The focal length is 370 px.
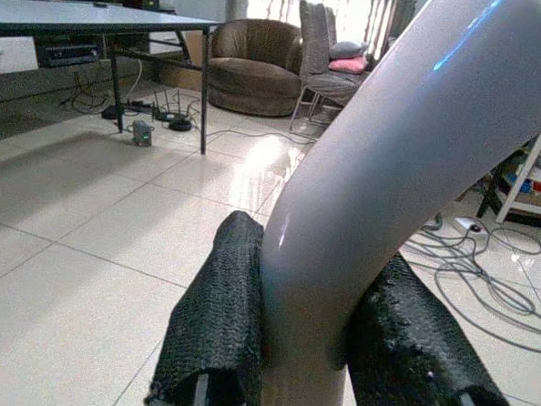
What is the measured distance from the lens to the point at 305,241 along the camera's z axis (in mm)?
64

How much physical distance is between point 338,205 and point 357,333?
25 mm

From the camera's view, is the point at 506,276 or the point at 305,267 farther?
the point at 506,276

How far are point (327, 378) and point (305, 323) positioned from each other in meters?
0.017

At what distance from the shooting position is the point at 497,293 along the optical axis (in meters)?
1.217

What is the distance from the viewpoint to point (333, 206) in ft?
0.205

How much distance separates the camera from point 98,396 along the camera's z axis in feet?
2.534

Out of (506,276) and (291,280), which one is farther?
(506,276)

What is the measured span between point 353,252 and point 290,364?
0.097 feet

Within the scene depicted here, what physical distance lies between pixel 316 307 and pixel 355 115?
0.114 feet

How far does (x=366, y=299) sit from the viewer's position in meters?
0.066

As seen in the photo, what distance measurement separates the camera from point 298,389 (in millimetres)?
76

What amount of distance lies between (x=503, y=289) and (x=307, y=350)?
4.643ft

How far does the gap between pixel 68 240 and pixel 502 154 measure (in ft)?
4.416

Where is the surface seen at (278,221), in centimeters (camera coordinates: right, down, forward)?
(0.1, 0.4, 7.3)

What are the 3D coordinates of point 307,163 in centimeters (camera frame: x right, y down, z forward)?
(0.7, -0.8, 7.4)

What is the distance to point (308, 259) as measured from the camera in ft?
0.205

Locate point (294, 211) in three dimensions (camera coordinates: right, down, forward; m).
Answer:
(0.004, 0.002, 0.068)

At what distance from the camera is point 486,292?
3.986ft

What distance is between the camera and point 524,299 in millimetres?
1210
